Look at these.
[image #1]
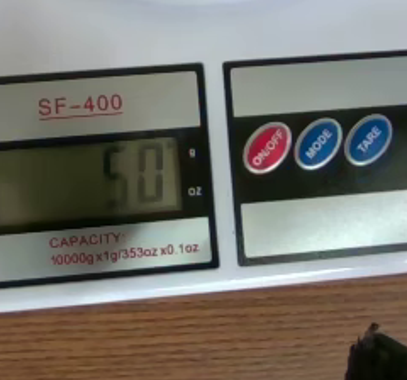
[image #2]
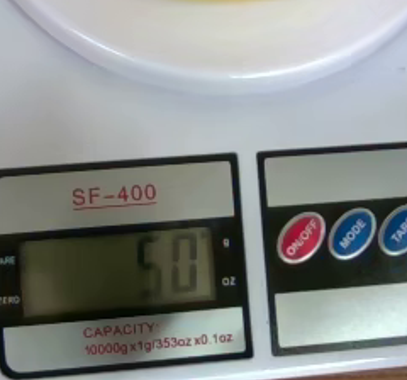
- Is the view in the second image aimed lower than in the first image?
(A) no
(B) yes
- A
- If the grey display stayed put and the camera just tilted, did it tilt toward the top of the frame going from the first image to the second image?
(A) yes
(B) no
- A
